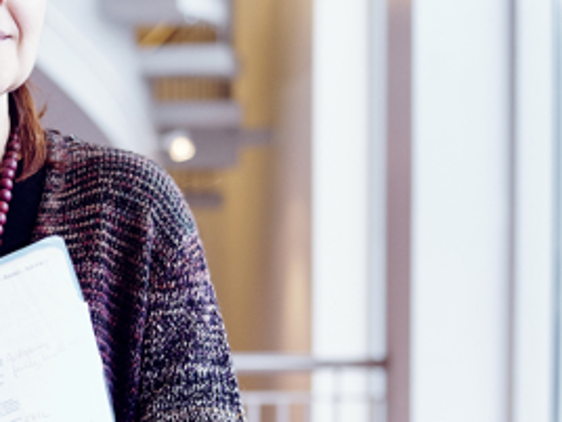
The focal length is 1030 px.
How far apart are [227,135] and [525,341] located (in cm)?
269

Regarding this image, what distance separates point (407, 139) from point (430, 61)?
180 millimetres

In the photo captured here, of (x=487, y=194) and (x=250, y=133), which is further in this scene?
(x=250, y=133)

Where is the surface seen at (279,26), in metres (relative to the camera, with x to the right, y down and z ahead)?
(-0.01, -0.85, 4.86)

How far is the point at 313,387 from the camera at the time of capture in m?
4.34

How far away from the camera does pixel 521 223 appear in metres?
2.43

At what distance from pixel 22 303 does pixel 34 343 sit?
0.03 metres

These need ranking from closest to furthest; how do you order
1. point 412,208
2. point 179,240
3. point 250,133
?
point 179,240, point 412,208, point 250,133

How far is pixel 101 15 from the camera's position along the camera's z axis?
423cm

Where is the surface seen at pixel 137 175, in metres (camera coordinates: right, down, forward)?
(-0.12, -0.03, 0.83)

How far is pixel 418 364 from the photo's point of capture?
7.87 feet

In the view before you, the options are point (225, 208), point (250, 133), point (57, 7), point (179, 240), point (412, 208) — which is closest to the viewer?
point (179, 240)

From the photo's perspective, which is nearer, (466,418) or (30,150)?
(30,150)

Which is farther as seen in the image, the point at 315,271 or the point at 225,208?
the point at 225,208

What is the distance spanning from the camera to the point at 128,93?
4398 mm

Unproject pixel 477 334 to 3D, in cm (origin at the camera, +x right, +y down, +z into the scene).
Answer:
(44, 28, 243)

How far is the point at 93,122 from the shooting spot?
4058 millimetres

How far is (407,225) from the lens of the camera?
7.92ft

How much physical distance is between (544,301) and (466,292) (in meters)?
0.17

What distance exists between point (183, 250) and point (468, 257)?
1684 millimetres

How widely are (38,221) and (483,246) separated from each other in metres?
1.73

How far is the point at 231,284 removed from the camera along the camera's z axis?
6.14 meters

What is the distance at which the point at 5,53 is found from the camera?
794 millimetres
